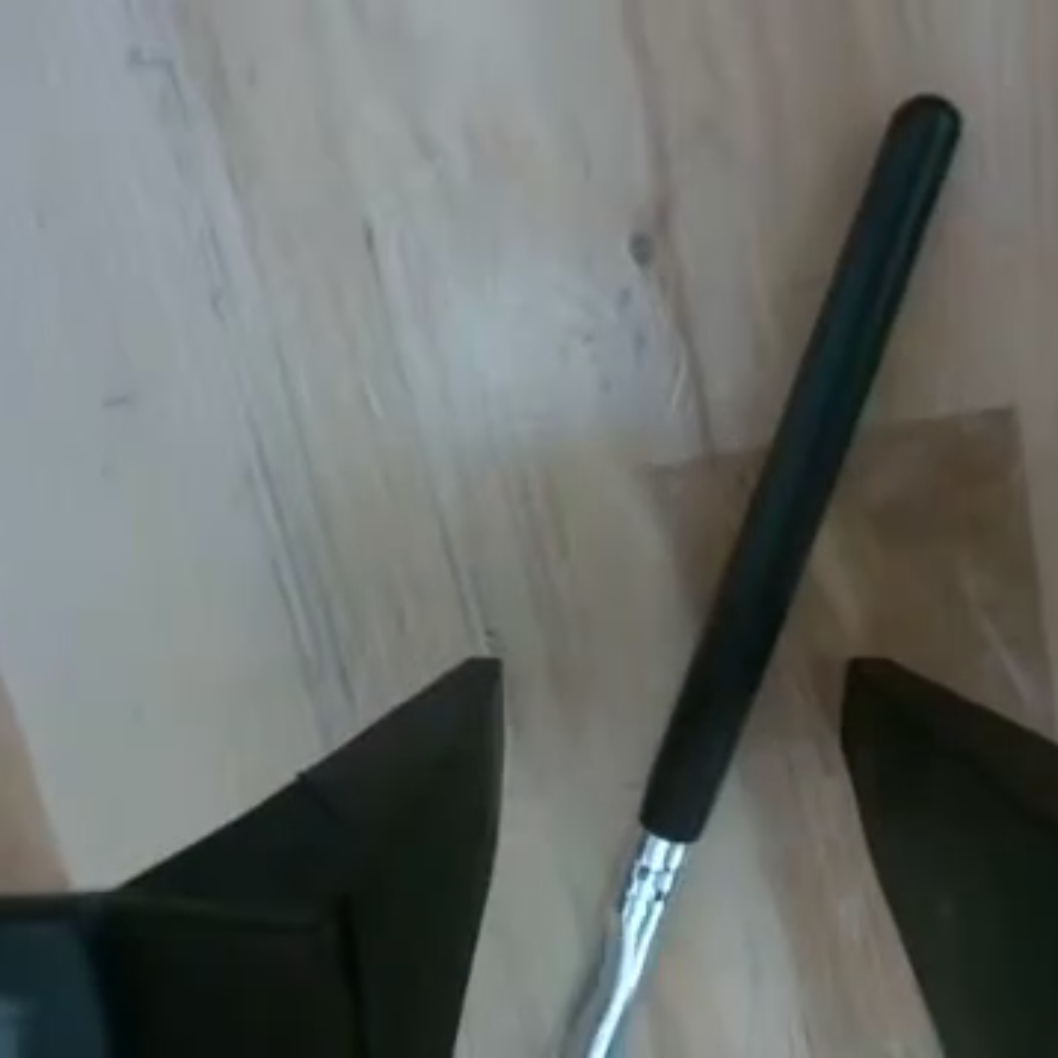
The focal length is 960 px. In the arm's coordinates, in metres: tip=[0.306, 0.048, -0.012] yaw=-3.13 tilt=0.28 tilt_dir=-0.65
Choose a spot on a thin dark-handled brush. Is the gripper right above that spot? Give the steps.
Thin dark-handled brush: at (792, 478)
Going straight down, the gripper lands at: (694, 701)
Gap right in the image: about 0.010 m
Gap up in the image: about 0.026 m
Image right, in the arm's axes = (cos(yaw), sin(yaw)) = (cos(-3.13), sin(-3.13)) = (-1.000, -0.012)
Image up, in the arm's axes = (-sin(yaw), cos(yaw)) = (0.012, -1.000)
Move = gap right * image right + gap up * image up = 0.010 * (-1.000, -0.012) + 0.026 * (0.012, -1.000) = (-0.010, -0.026) m
Target = tip + move = (0.306, 0.048) + (-0.010, -0.026) = (0.296, 0.022) m
Distance to move = sqrt((-0.010)^2 + (-0.026)^2) = 0.028 m
Lined up (within 0.02 m)? 0.028 >= 0.02, so no
